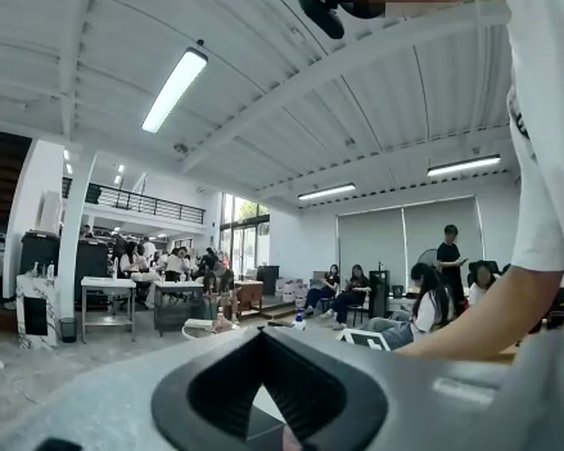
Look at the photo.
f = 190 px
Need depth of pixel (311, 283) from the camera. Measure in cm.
about 493.7 centimeters
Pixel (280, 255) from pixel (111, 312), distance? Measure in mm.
about 4379 millimeters
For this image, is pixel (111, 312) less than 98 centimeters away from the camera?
no
